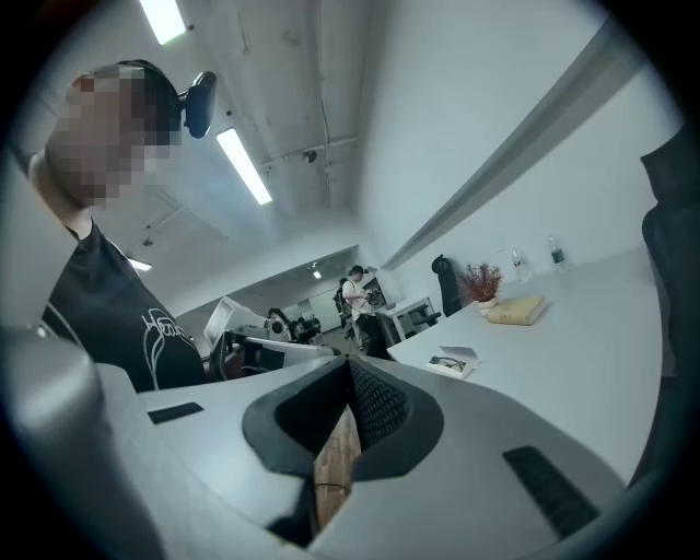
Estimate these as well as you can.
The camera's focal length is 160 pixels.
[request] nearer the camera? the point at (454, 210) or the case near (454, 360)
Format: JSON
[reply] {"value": "case near (454, 360)"}
